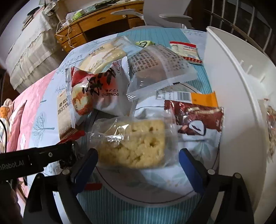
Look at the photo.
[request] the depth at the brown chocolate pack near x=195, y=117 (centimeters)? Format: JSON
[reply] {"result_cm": 11.6}
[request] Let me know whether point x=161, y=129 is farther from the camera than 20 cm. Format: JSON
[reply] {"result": false}
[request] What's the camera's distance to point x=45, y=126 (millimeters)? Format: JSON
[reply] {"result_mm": 189}
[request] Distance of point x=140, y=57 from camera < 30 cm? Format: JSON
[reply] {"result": true}
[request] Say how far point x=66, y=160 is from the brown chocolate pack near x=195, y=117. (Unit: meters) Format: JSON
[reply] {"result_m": 0.184}
